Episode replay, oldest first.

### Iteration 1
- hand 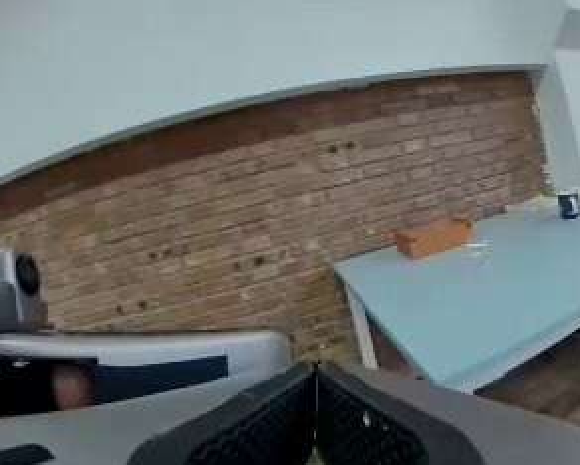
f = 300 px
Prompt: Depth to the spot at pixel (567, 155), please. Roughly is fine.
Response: 1087 millimetres

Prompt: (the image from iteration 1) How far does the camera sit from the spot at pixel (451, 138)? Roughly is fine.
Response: 1167 millimetres


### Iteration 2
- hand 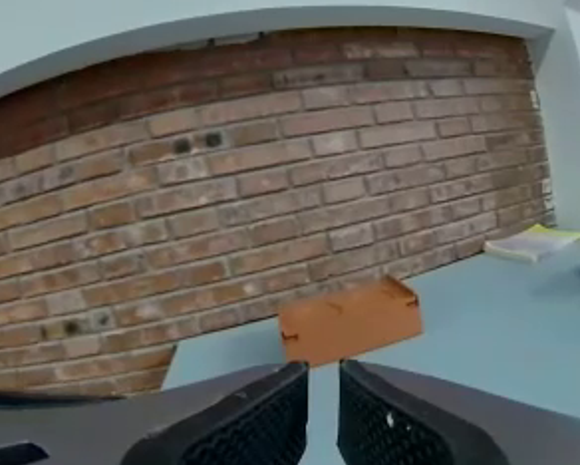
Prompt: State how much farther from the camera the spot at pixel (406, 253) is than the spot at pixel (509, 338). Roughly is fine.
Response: 359 millimetres

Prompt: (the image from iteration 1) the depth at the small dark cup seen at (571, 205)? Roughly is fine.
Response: 810 millimetres

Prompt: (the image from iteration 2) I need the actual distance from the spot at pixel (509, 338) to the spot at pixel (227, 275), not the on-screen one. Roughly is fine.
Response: 583 millimetres


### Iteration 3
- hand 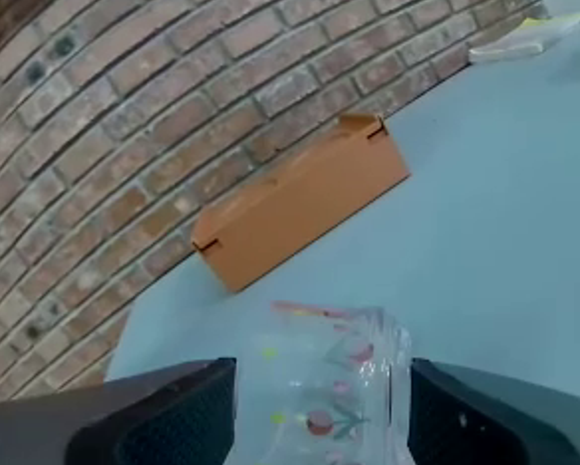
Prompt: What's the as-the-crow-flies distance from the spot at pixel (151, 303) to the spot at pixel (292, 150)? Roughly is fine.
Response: 369 millimetres

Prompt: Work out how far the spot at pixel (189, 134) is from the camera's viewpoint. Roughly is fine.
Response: 496 millimetres

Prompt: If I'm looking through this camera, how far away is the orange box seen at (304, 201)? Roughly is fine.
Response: 307 millimetres

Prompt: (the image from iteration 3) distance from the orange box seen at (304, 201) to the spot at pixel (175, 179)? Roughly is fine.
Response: 310 millimetres

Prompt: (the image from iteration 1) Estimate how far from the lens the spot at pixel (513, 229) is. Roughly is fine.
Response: 930 millimetres


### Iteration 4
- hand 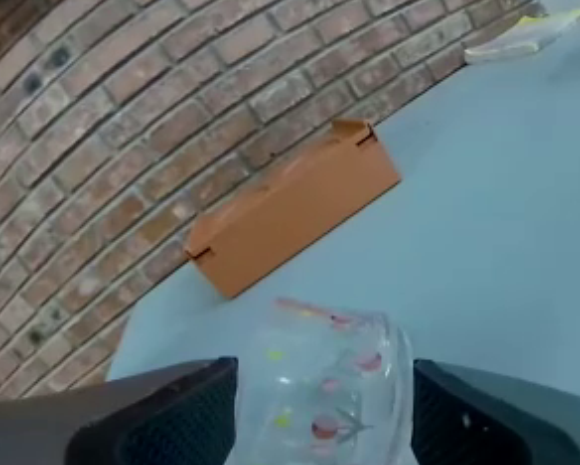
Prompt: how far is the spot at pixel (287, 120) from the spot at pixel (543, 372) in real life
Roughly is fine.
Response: 515 millimetres

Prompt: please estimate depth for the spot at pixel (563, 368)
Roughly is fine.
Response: 103 millimetres

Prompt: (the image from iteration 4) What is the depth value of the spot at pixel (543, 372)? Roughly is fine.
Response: 109 millimetres

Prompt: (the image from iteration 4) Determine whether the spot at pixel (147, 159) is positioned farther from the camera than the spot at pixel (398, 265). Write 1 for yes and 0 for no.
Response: 1

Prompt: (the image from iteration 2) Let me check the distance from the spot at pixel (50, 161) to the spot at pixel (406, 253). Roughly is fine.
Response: 920 millimetres

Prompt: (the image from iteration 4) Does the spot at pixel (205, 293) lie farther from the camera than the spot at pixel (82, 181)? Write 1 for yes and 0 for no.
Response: 0

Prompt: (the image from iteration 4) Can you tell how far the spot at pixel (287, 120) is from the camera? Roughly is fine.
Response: 526 millimetres

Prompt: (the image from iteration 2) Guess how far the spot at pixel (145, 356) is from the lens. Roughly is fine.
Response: 686 millimetres

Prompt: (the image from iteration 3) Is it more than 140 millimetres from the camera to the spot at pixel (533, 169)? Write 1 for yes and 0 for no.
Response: 1

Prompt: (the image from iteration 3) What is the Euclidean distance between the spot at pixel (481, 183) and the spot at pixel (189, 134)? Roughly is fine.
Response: 453 millimetres

